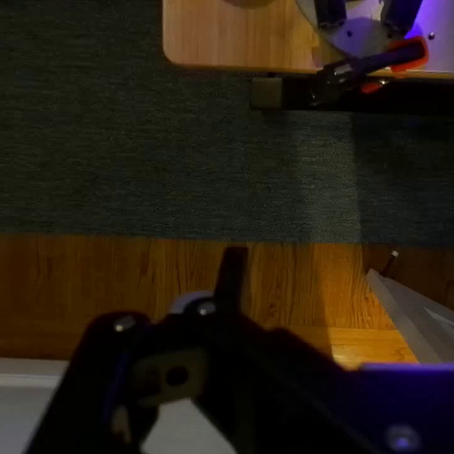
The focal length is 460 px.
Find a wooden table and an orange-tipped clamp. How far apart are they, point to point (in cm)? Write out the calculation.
Wooden table: at (243, 38), depth ≈ 47.1 cm
Orange-tipped clamp: at (368, 64), depth ≈ 43.8 cm
Offset in the image plane ≈ 12.7 cm
Depth offset = 47.1 - 43.8 = 3.3 cm
Total distance = √(offset in the image plane² + depth offset²) = √(12.7² + 3.3²) = 13.1 cm
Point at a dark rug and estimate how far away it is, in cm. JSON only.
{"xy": [104, 145], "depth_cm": 131.6}
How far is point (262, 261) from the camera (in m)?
1.368
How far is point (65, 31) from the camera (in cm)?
127.1
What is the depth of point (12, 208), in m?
1.338
